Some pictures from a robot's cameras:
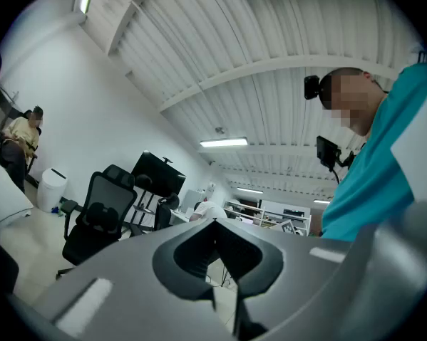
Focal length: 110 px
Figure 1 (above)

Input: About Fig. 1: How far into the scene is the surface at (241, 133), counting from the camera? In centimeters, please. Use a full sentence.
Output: Measured from the camera, the surface at (241, 133) is 228 cm away.
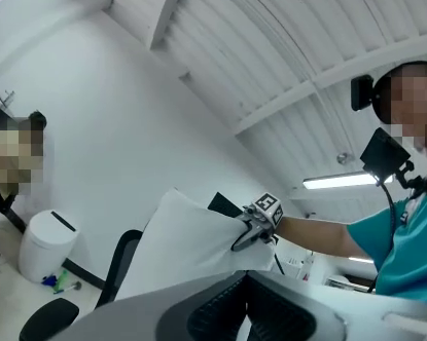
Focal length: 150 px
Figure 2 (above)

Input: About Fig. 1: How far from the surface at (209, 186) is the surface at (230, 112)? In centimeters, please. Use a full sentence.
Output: Taking depth into account, the surface at (230, 112) and the surface at (209, 186) are 266 cm apart.
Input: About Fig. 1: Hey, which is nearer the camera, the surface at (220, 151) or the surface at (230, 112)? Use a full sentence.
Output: Of the surface at (220, 151) and the surface at (230, 112), the lower depth value goes to the surface at (230, 112).
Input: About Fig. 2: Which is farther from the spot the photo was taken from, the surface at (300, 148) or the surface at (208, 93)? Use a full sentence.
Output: Of the surface at (300, 148) and the surface at (208, 93), the one farther from the camera is the surface at (208, 93).
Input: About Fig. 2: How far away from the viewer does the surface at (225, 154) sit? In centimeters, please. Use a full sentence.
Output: Along the camera's viewing axis, the surface at (225, 154) is 232 cm out.
